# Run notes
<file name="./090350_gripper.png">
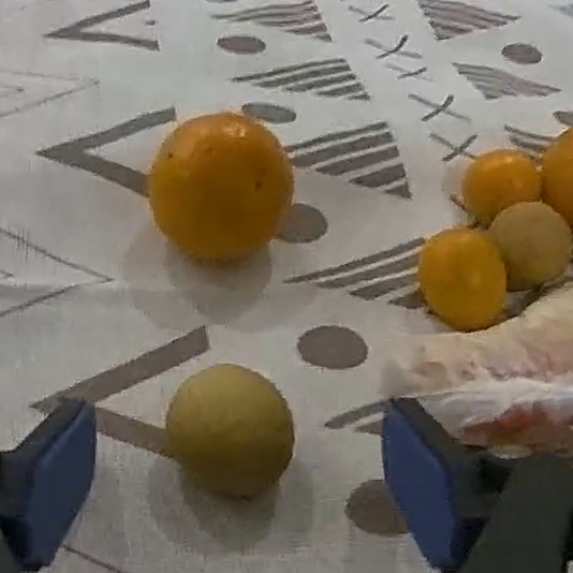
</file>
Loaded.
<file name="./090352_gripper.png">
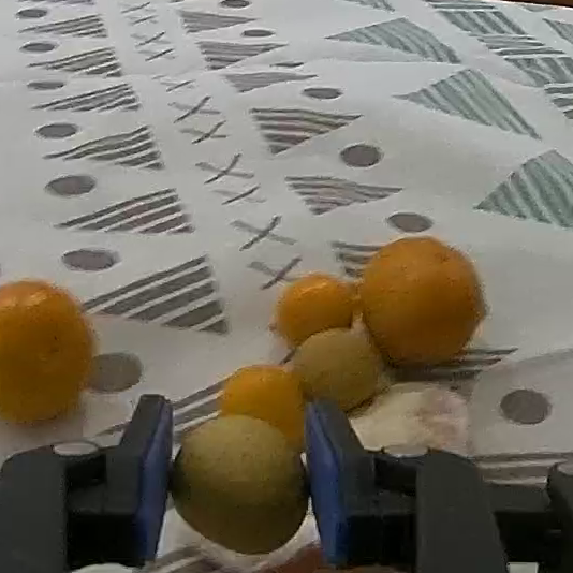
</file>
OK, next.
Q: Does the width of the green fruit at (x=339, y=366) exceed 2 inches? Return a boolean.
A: False
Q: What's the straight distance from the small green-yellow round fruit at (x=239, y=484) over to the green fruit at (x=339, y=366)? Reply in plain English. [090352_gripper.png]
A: Straight-line distance, the small green-yellow round fruit at (x=239, y=484) to the green fruit at (x=339, y=366): 4.1 inches.
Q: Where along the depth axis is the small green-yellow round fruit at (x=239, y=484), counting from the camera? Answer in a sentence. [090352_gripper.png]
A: The distance from the camera to the small green-yellow round fruit at (x=239, y=484) is 5.0 inches.
